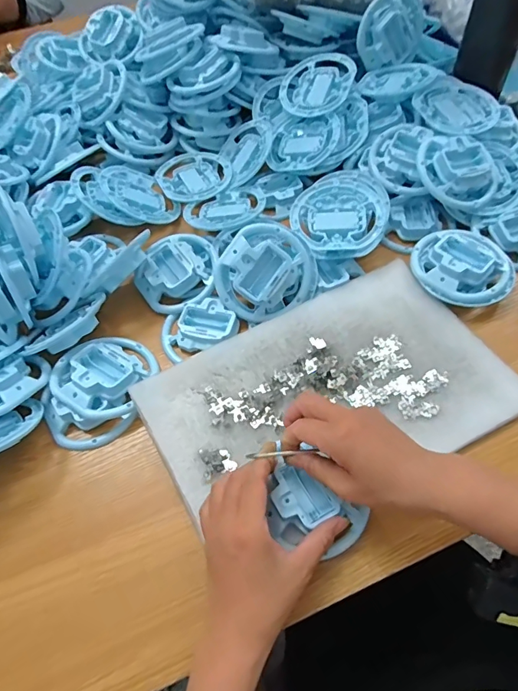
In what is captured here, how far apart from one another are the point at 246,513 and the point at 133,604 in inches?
5.13

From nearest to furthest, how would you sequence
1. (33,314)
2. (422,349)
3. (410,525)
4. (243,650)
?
(243,650) < (410,525) < (422,349) < (33,314)

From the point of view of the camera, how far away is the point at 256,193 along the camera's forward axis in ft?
1.89

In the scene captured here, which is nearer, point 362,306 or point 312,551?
point 312,551

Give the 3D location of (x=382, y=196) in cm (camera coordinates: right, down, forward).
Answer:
(15.3, -18.5, 53.5)

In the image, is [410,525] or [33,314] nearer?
[410,525]

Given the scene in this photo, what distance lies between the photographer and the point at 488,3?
1.776ft

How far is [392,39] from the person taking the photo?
0.60m

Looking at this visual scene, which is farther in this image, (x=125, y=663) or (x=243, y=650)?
(x=125, y=663)

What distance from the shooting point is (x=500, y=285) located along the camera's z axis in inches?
18.28

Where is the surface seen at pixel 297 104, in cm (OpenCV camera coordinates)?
(5.2, -33.1, 59.7)

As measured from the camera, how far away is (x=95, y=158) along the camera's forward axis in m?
0.66

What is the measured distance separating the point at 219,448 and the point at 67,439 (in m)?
0.15

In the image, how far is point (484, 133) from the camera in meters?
0.54

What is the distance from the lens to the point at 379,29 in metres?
0.59

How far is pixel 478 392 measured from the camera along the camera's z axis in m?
0.41

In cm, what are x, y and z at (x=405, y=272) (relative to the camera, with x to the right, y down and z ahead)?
(16.9, -8.4, 49.8)

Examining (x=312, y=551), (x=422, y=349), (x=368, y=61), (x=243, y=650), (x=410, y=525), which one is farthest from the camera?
(x=368, y=61)

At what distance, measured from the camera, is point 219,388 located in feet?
1.43

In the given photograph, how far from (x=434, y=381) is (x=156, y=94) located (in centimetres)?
55.4

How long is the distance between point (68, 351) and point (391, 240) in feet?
1.31

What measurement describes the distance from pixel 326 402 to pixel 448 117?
0.43 metres

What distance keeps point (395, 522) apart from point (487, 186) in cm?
41.0
